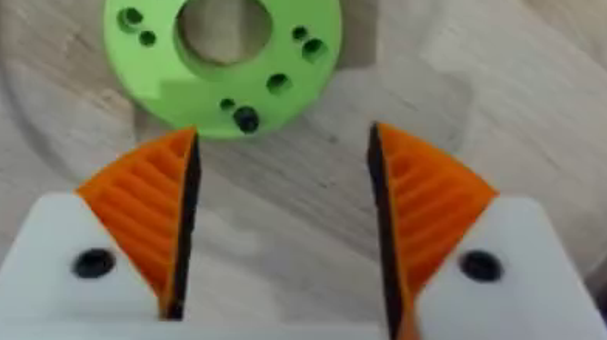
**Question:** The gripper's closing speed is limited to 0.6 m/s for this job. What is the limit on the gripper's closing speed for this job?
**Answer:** The gripper's closing speed is limited to 0.6 m/s.

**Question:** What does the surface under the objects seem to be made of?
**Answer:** Wood

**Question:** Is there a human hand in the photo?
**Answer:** No

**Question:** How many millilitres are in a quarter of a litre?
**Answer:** 250 millilitres

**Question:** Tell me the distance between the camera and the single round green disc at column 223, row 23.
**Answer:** 22.1 centimetres, roughly.

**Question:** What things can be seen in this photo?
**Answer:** A round part with holes, two gripper fingers, a wooden surface

